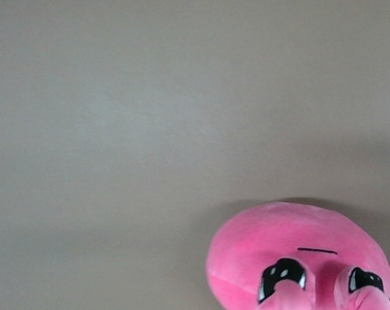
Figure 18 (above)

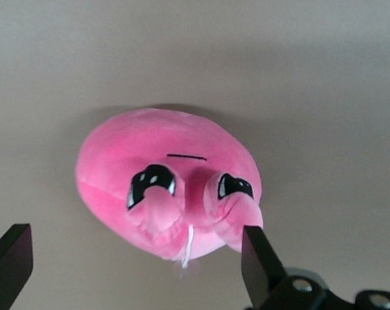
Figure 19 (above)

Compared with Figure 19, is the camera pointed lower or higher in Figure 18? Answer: higher
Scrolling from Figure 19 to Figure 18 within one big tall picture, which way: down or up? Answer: up
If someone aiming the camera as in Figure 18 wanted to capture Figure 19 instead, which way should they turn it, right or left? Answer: right
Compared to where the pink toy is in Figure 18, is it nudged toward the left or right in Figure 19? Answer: left
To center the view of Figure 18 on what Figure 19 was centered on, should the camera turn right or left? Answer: right
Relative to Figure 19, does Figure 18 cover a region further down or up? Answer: up
